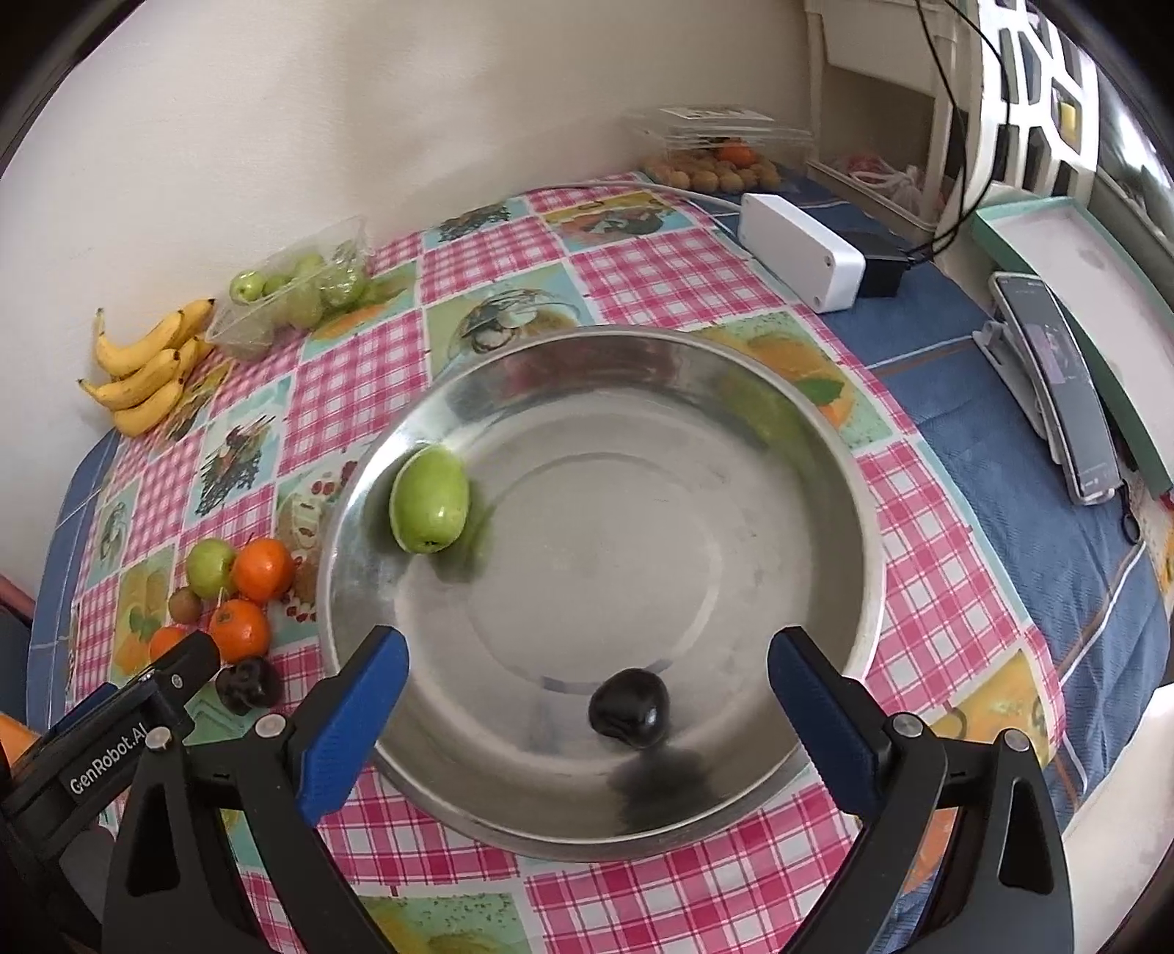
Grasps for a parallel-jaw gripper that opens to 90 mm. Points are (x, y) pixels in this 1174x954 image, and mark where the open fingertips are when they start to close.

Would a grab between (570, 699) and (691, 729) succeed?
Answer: Yes

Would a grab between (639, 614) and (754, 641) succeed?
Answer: No

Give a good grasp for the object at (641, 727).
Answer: [[574, 748], [685, 667]]

